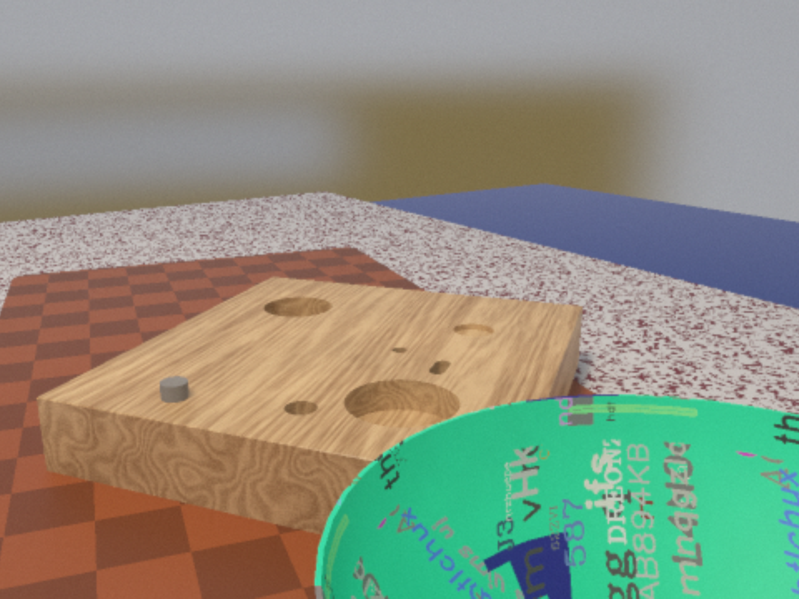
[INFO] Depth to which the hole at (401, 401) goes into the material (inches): 0.5
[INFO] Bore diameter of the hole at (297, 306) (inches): 1.5
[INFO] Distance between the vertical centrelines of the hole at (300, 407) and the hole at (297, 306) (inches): 5.4
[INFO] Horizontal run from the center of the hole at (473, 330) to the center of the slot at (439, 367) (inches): 2.2
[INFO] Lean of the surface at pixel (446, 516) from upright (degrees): 32
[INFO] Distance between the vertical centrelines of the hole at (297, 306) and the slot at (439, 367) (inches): 4.6
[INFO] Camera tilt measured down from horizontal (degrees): 16
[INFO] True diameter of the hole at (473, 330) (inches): 0.8
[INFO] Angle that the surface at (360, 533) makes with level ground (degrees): 67
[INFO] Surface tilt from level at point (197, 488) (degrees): 90
